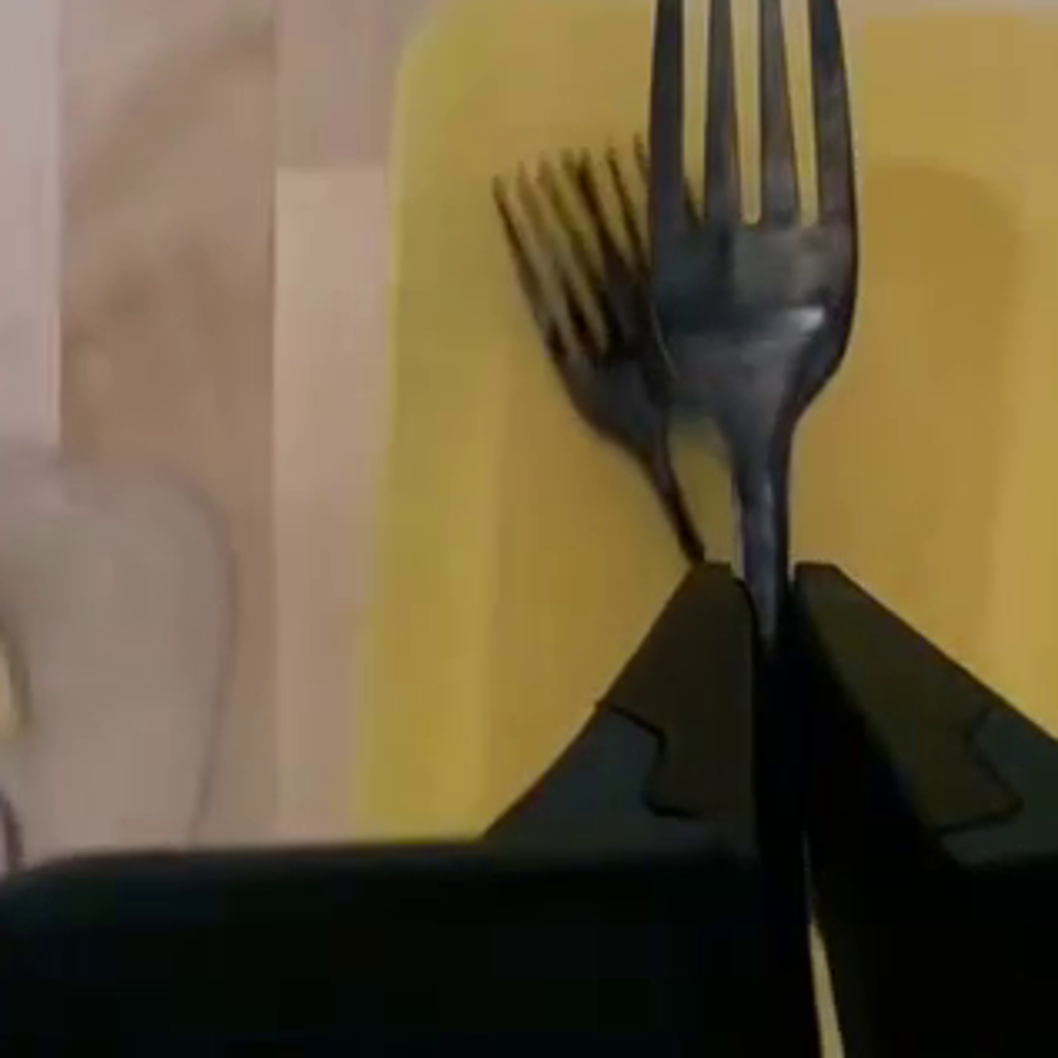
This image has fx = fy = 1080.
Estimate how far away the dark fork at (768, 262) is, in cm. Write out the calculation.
Actual size ~ 2.1 cm
Endpoints: (657, 265), (857, 260)
Size in the image = sqrt((857 - 657)**2 + (265 - 260)**2) = 200 px
Distance from the camera = focal length * actual size / size in the image = 1080 * 2.1 / 200 = 11.3 cm
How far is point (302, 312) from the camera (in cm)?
23.8
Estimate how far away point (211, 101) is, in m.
0.239
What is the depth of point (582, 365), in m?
0.235
